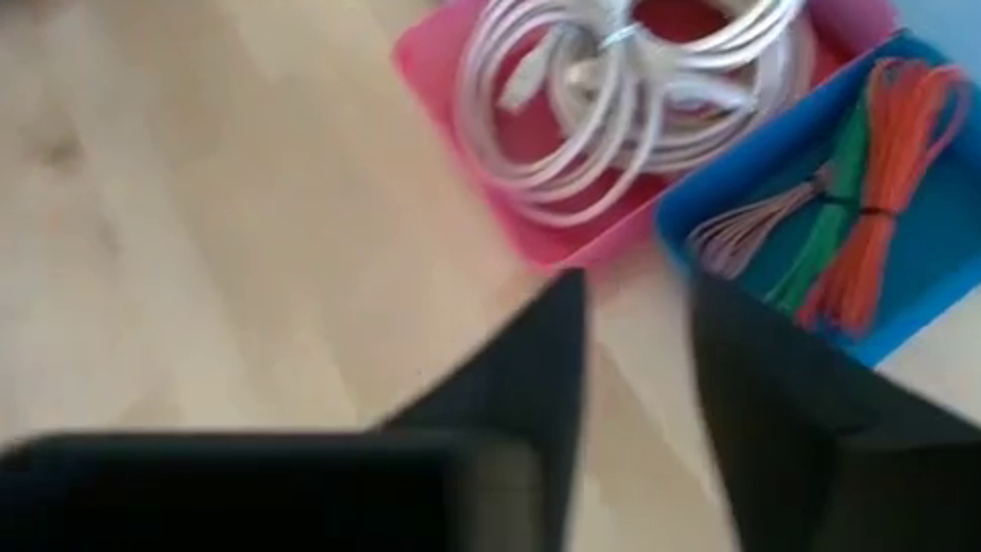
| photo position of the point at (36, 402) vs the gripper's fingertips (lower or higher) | Lower |
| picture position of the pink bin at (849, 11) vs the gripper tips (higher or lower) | Higher |
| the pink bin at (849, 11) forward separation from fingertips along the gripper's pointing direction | 12.8in |
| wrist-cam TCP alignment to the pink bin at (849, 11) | Right 6.1in, then up 0.5in |
